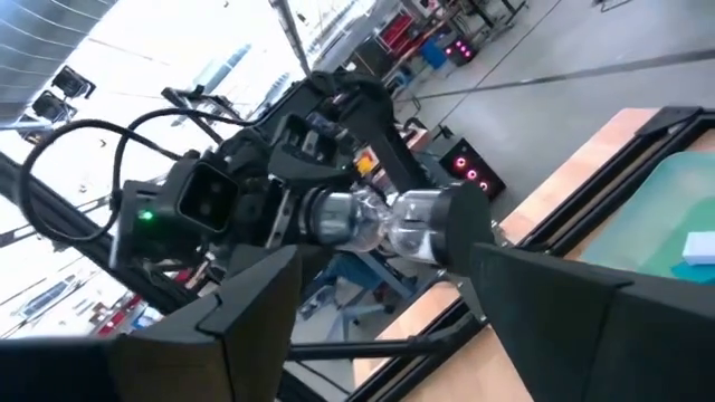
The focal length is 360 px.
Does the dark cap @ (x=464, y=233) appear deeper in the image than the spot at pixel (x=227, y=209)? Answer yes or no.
No

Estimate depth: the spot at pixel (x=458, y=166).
2.44 metres

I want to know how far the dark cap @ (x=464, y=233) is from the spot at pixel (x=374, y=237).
0.05 metres

